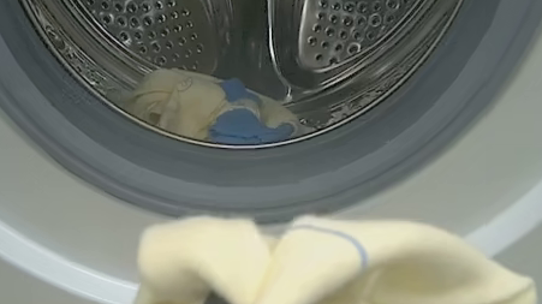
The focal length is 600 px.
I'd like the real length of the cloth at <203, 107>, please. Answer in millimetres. 114 mm
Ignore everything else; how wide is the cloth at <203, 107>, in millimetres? 40 mm
